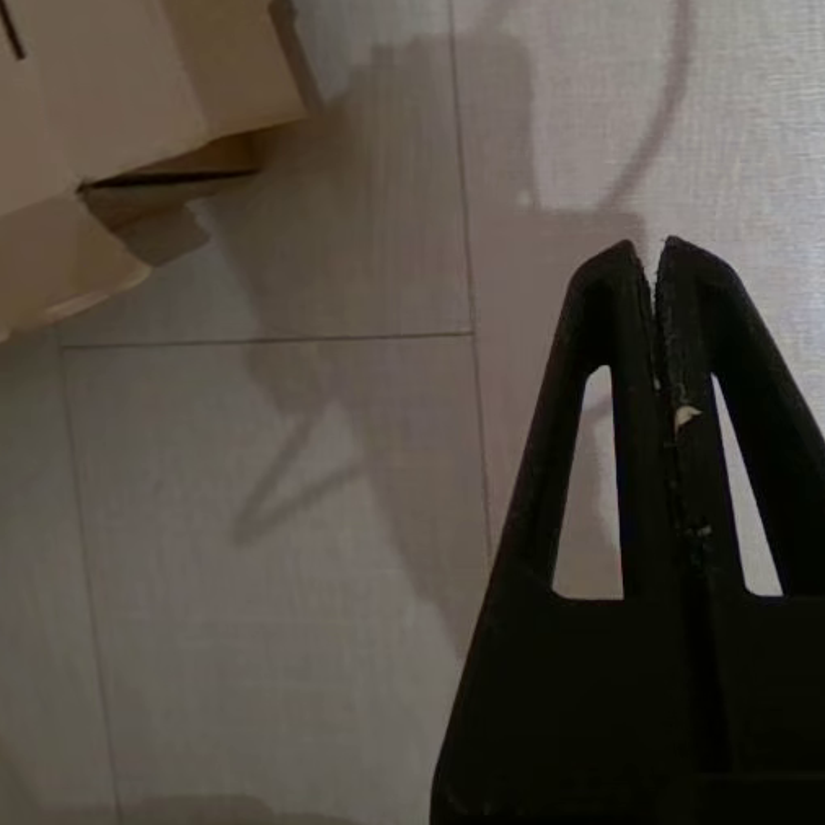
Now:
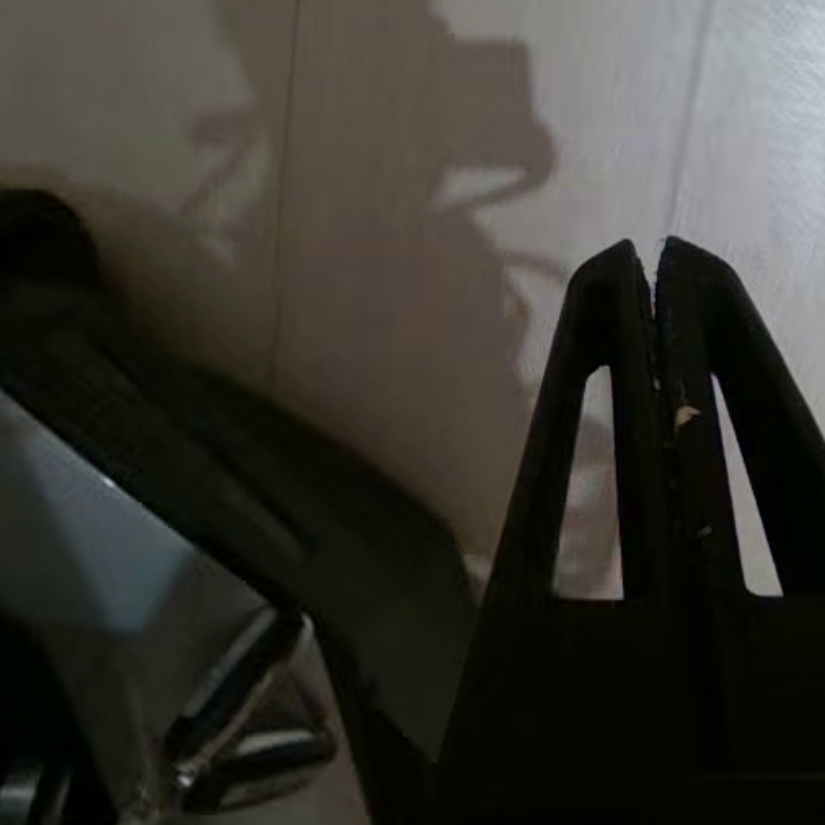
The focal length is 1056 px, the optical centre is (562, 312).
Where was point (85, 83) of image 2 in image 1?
[274, 700]
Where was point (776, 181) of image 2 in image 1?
out of view
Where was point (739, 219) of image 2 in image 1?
out of view
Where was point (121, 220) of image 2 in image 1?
out of view
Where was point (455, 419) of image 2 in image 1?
out of view
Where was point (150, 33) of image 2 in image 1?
[337, 638]
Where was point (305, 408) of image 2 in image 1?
out of view
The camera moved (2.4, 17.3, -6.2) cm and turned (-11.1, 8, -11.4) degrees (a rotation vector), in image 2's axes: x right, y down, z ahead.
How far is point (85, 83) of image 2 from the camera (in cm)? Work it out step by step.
Same point in image 1: (274, 700)
Lens distortion: small
Without the rotation = (274, 700) rotated by (11.1, -8, 11.4) degrees = (73, 417)
Shift in y = 417 - 83 = 334 px
Pixels from centre = 417 - 312 = 105 px
Depth = (focal length · move down - pixels from centre · move ahead) / shift = (1056 · 17.3 - 105 · (-6.2)) / 334 = (18268.8 - (-651)) / 334 = 18919.8 / 334 = 56.6 cm
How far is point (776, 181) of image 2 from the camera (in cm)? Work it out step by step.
Same point in image 1: out of view, so can't triangulate
Depth by eye ≈ 54.0 cm
